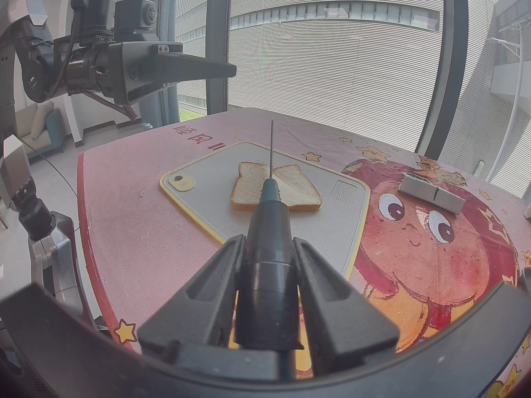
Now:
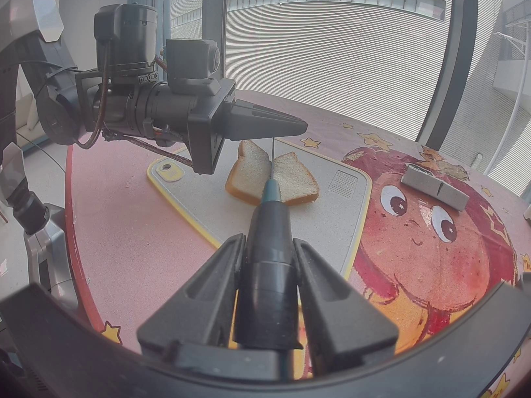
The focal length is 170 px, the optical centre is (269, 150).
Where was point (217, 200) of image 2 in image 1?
[228, 208]
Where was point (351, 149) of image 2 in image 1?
[350, 162]
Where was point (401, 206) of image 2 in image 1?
[398, 212]
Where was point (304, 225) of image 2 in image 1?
[307, 229]
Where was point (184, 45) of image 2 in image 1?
moved
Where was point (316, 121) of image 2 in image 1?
[317, 136]
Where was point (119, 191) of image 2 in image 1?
[133, 200]
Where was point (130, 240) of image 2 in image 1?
[146, 244]
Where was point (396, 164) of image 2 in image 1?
[393, 174]
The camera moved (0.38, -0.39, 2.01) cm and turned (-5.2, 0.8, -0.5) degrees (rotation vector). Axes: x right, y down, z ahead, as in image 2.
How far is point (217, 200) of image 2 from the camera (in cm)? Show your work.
In image 1: (228, 208)
Lens distortion: small
With the camera's turn undone = (228, 208) rotated by (5.2, -0.8, 0.5) degrees = (226, 191)
Parallax in x = 226 − 217 = 9 px, too small to triangulate
Depth by eye ≈ 17.4 cm
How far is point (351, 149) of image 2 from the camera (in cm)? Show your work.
In image 1: (350, 162)
Lens distortion: small
With the camera's turn undone = (350, 162) rotated by (5.2, -0.8, 0.5) degrees = (347, 147)
Parallax in x = 347 − 351 = -4 px, too small to triangulate
Depth by eye ≈ 30.0 cm
